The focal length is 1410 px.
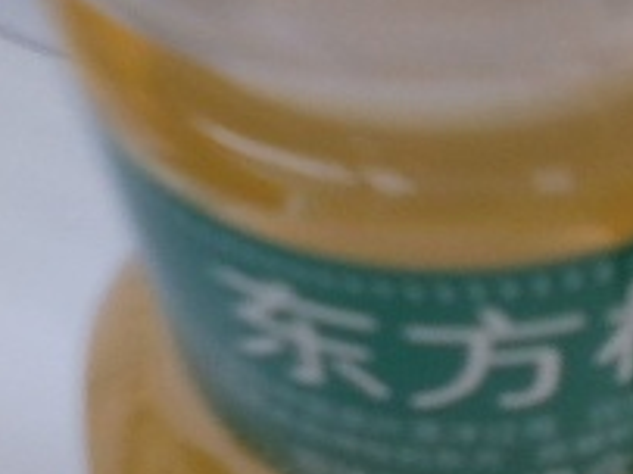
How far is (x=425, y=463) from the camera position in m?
0.26

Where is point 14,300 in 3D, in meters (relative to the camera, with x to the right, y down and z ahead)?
(-0.059, 0.013, 0.274)

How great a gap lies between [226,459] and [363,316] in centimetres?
3.9

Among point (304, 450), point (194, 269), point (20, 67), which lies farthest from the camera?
point (20, 67)

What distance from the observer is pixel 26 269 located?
0.28 m

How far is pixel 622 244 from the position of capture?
0.936ft

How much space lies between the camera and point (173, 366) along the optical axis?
0.28m

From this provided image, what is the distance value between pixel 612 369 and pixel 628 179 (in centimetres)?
5.2

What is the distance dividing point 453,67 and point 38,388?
123mm

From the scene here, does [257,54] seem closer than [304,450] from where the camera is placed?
No

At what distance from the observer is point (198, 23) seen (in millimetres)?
325

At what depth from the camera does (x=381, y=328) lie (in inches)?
10.77

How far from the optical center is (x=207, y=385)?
10.72 inches

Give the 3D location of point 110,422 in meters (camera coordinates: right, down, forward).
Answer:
(-0.038, 0.034, 0.260)

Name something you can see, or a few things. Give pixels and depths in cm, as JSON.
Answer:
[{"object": "bottle", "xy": [500, 353], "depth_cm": 26.9}]

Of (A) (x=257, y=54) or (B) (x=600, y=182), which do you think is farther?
(A) (x=257, y=54)

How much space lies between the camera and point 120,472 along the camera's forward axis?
25.4 centimetres

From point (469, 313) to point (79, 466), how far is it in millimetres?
80
